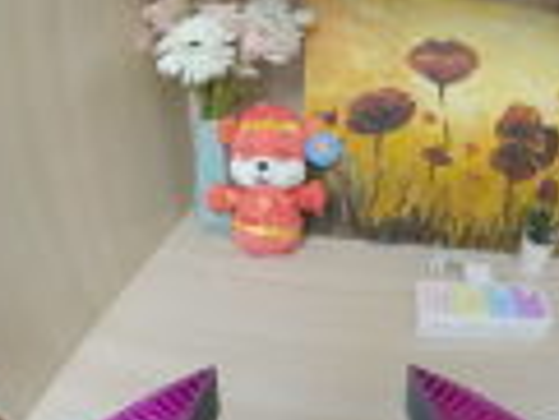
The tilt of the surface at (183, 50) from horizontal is 35 degrees.
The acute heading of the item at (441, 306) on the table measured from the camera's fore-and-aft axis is 78 degrees.
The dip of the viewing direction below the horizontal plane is 29 degrees.
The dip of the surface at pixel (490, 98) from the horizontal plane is 79 degrees.
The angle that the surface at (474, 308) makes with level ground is 4 degrees.
